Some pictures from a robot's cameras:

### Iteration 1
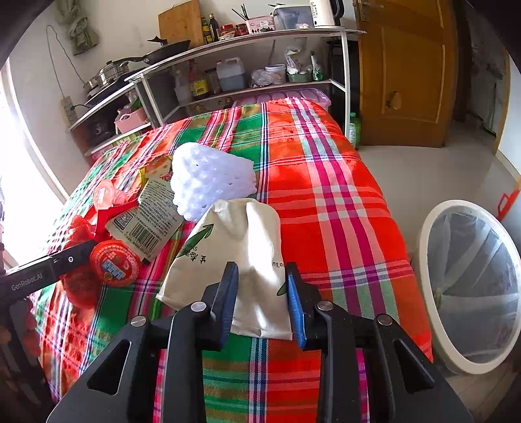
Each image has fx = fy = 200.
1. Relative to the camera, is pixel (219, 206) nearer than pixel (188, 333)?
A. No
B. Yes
A
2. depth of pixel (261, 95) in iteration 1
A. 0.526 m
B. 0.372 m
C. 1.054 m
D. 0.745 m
C
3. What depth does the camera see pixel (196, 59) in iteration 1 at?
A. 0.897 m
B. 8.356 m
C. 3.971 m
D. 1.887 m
A

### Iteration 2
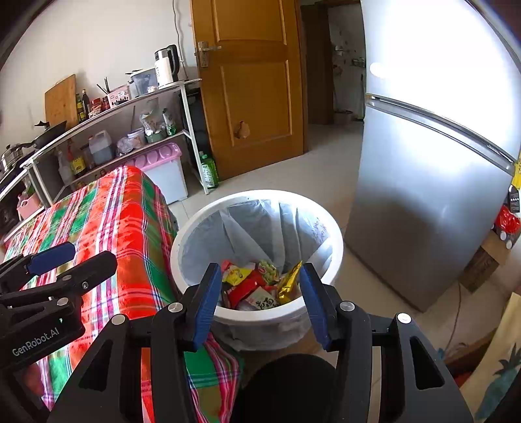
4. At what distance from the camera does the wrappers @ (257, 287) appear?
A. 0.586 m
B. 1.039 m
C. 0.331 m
C
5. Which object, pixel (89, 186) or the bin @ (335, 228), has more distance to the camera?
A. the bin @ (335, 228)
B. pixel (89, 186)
B
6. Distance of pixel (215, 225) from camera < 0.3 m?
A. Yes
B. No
B
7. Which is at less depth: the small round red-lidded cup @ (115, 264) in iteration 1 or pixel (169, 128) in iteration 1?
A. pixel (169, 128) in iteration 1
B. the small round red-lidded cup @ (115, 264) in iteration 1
B
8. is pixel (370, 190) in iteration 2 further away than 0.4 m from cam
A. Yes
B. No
A
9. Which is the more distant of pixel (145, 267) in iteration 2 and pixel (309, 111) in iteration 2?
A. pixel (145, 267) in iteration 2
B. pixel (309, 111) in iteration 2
B
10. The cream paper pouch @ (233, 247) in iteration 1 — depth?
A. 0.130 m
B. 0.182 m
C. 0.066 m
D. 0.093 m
A
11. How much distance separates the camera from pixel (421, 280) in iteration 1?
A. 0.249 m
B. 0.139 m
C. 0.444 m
B
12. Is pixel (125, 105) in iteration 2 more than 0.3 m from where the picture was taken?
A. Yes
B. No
A
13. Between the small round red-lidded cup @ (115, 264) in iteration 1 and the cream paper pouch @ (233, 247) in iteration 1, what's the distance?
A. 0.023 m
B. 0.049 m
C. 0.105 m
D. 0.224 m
C
